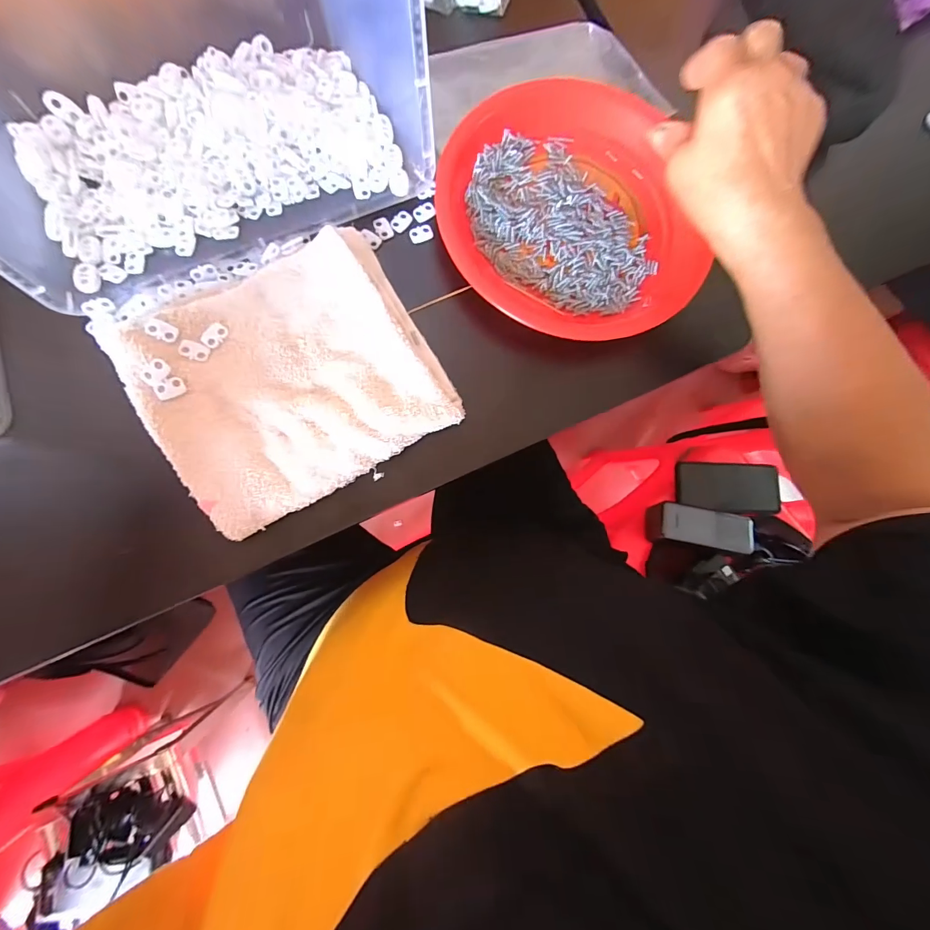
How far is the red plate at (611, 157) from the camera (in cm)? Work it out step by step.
Opposite edges: (444, 246), (708, 246)
Actual span ≈ 22.1 cm
Span in pixels = 708 - 444 = 264 px
Focal length ≈ 390 px
Depth = focal length * actual span / span in pixels = 390 * 22.1 / 264 = 32.6 cm
